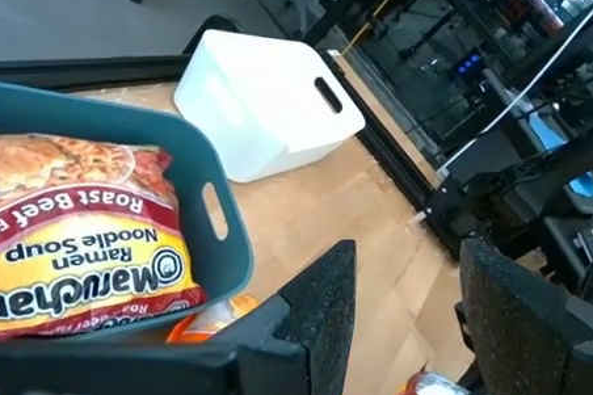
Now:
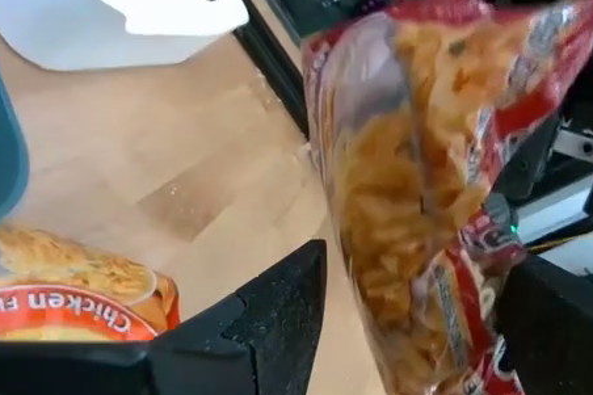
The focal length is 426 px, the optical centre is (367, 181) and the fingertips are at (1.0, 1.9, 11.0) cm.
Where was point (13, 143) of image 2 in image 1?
[244, 243]
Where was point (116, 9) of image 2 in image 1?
[282, 143]
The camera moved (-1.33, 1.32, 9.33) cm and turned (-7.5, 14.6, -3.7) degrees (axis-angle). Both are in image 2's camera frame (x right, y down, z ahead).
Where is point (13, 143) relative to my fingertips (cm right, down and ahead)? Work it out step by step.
Match in image 1: (244, 243)
Lens distortion: small
With the camera's turn undone = (244, 243) rotated by (7.5, -14.6, 3.7) degrees = (113, 178)
Parallax in x = 113 - 13 = 100 px
Pixels from centre = 113 - 367 = -254 px
Depth = (focal length · move right - pixels from centre · move ahead) / parallax = (426 · (-1.33) - (-254) · 9.33) / 100 = (-566.58 - (-2369.82)) / 100 = 1803.24 / 100 = 18.0 cm
Right of the camera ≈ -15.2 cm
Down from the camera ≈ -1.6 cm
Offset = (right, down, depth) - fingertips = (-15.2, -1.6, 18.0) - (1.0, 1.9, 11.0) = (-16.2, -3.5, 7.0) cm
Would the fingertips close on that exact spot? no
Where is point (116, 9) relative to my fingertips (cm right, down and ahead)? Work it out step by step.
Match in image 1: (282, 143)
Lens distortion: small
With the camera's turn undone = (282, 143) rotated by (7.5, -14.6, 3.7) degrees = (162, 70)
Parallax in y = 70 - 9 = 61 px
Pixels from centre = 70 - 181 = -111 px
Depth = (focal length · move down - pixels from centre · move ahead) / parallax = (426 · 1.32 - (-111) · 9.33) / 61 = (562.32 - (-1035.63)) / 61 = 1597.95 / 61 = 26.2 cm
Right of the camera ≈ -15.6 cm
Down from the camera ≈ -10.7 cm
Offset = (right, down, depth) - fingertips = (-15.6, -10.7, 26.2) - (1.0, 1.9, 11.0) = (-16.6, -12.6, 15.2) cm
Would the fingertips close on that exact spot? no
